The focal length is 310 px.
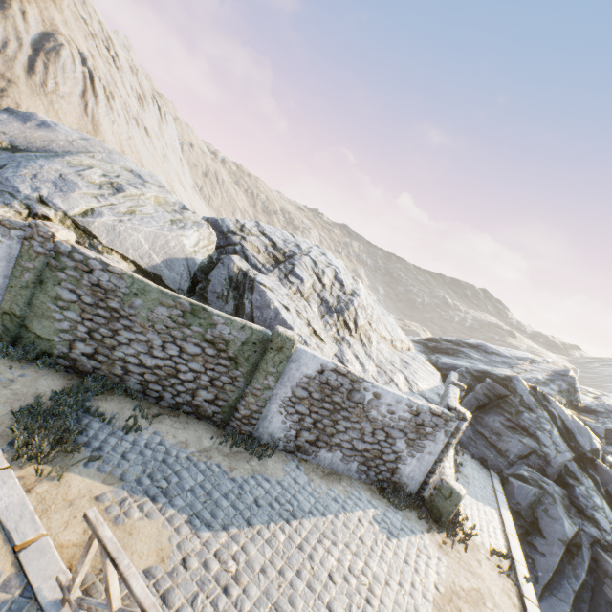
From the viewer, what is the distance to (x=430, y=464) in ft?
30.9

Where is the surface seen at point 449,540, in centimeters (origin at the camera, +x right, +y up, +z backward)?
(405, -660, -860)

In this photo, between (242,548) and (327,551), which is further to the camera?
(327,551)

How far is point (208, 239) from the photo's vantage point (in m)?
12.6

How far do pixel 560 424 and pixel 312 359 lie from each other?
52.3ft

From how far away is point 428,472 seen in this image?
31.0ft

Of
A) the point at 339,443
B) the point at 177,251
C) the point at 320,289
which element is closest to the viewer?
the point at 339,443

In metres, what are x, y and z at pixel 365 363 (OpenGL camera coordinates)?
(2.75, -2.66, -14.07)

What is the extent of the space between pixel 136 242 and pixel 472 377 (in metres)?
20.0

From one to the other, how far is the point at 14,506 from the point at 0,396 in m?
2.80

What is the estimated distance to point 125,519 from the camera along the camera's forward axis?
513 centimetres

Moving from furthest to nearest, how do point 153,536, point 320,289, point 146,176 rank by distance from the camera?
1. point 320,289
2. point 146,176
3. point 153,536

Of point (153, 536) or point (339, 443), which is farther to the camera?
point (339, 443)

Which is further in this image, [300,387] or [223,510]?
[300,387]

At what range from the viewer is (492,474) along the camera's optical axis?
1452 cm

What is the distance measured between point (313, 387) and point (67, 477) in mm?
5493

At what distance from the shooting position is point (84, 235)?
8922 millimetres

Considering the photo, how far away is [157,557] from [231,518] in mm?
1542

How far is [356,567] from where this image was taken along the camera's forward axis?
635 cm

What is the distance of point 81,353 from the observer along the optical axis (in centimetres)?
783

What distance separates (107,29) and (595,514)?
82.6 meters

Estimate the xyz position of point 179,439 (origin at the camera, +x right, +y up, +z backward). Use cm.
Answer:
(-308, -324, -743)

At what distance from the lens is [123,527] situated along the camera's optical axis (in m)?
5.01
